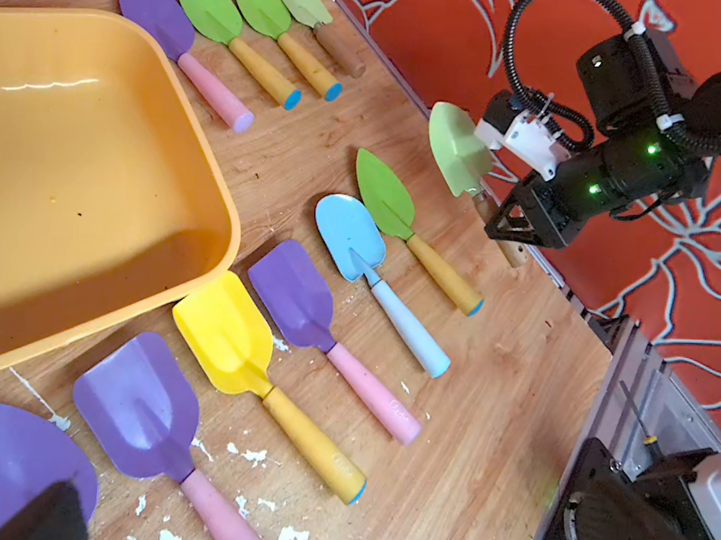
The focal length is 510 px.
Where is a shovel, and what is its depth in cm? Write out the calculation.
Position in the image: (287, 281)
Endpoints: (268, 254), (378, 420)
Apparent span = sqrt((378 - 268)**2 + (420 - 254)**2) = 199 px
Actual span ~ 17.3 cm
Distance from the camera = focal length * actual span / apparent span = 510 * 17.3 / 199 = 44.3 cm
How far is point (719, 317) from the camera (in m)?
0.655
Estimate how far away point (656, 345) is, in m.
0.726
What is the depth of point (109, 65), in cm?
47.5
